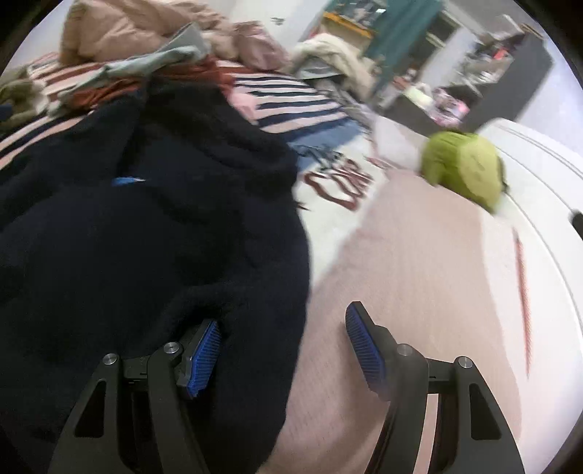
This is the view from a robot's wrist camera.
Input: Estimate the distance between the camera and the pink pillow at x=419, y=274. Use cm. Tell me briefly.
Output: The pink pillow at x=419, y=274 sits about 17.9 cm away.
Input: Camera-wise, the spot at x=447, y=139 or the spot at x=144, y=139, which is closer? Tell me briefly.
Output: The spot at x=144, y=139.
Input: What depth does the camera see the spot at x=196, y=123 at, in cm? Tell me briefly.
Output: I'd say 23.9 cm.
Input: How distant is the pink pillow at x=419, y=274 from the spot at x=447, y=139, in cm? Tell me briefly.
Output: Somewhere around 47.5 cm.
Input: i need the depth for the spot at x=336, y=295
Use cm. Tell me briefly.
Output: I'd estimate 15.9 cm.
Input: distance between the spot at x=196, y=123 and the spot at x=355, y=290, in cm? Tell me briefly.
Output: Roughly 26.5 cm.
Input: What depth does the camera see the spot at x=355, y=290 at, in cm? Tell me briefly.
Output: About 16.2 cm.
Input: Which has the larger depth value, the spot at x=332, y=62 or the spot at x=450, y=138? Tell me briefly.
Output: The more distant is the spot at x=332, y=62.
